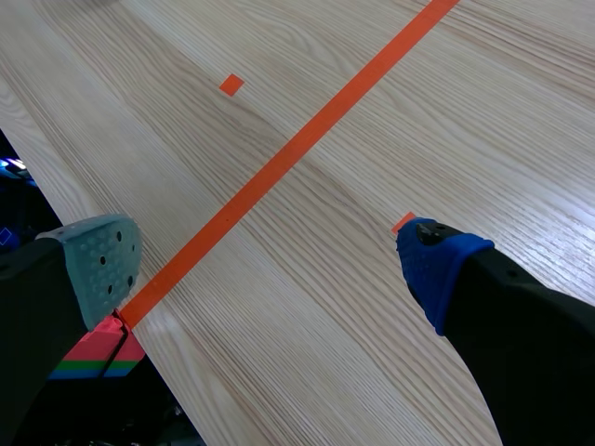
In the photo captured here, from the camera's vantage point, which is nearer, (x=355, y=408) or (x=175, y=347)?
(x=355, y=408)

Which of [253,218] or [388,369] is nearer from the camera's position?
[388,369]

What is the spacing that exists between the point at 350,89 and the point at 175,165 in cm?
17.2

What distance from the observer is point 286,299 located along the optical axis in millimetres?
269

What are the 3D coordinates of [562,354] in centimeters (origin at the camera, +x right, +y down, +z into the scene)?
(4.5, 2.3, 6.2)

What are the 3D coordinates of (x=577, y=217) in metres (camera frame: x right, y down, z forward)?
(0.181, -0.002, 0.237)

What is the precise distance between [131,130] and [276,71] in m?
0.159

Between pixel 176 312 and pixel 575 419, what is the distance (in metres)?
0.275

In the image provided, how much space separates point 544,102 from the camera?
0.267m

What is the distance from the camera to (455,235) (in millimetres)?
94

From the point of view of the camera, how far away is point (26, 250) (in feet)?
0.285

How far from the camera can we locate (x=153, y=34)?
1.332 feet

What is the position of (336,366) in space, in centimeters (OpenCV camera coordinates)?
(2.2, 9.9, 24.6)

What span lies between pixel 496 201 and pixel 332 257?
0.403 feet

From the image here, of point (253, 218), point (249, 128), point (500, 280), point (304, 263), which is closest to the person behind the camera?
point (500, 280)

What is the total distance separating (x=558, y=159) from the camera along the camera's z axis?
0.826 feet

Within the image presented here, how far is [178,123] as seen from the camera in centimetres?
35.3

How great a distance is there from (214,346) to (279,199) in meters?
0.124

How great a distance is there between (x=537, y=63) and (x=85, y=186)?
415 mm

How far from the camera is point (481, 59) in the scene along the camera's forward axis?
0.959 ft

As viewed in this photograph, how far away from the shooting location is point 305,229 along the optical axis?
0.930 feet

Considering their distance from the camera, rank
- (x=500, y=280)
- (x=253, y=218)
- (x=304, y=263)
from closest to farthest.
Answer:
(x=500, y=280)
(x=304, y=263)
(x=253, y=218)
